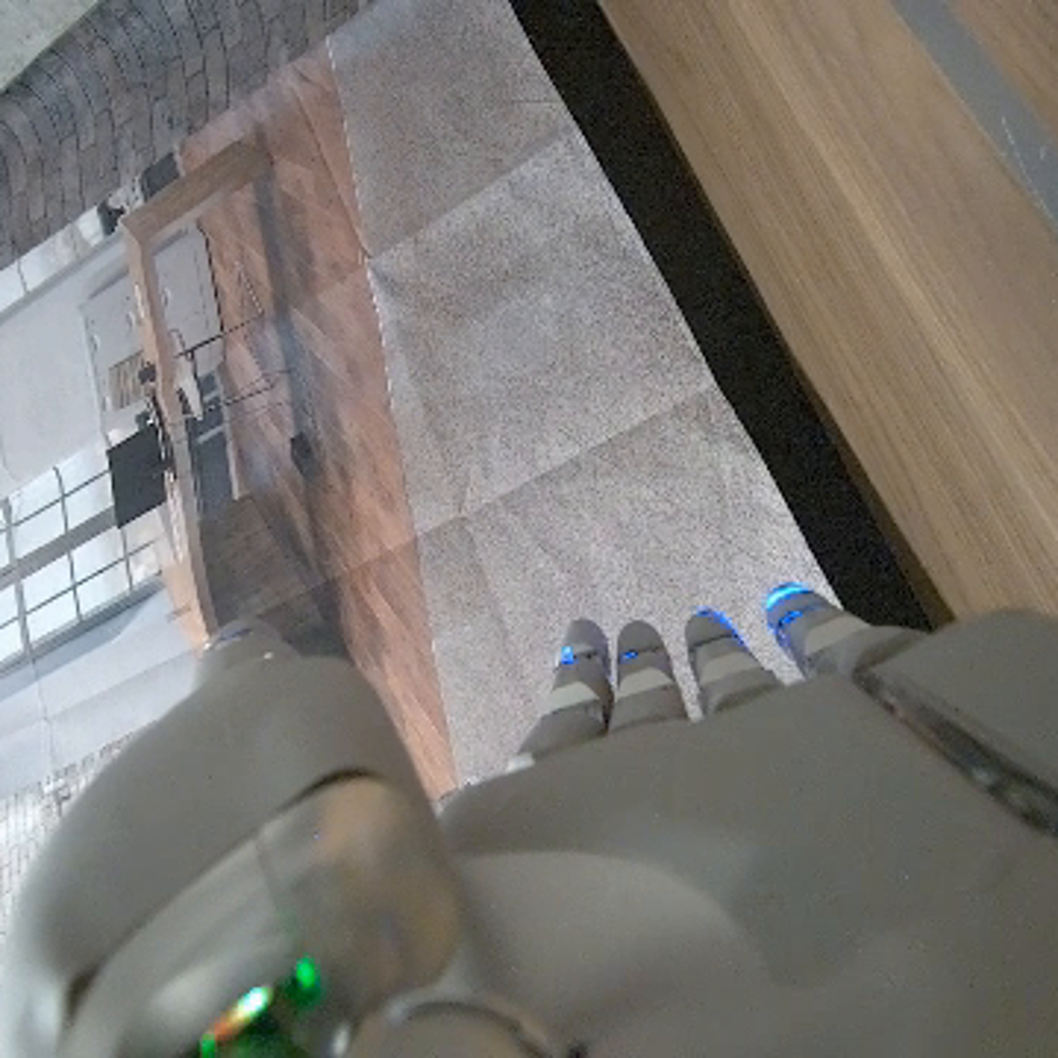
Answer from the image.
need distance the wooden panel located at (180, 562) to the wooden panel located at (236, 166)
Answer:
35.2 centimetres.
